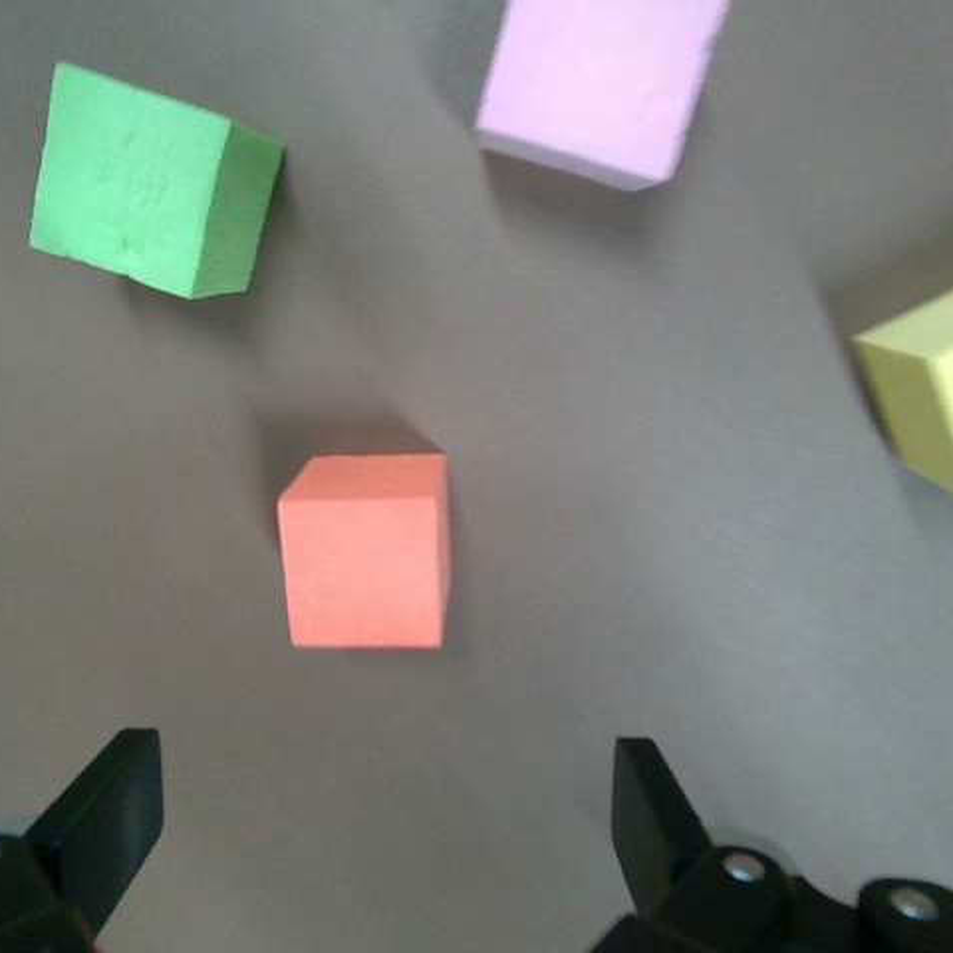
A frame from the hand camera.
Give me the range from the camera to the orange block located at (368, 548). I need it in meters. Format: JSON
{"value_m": 0.287}
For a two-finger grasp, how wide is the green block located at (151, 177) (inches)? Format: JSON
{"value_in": 3.1}
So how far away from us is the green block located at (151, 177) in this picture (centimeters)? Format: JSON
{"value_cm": 25.3}
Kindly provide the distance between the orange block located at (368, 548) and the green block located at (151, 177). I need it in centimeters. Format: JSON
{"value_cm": 14.7}
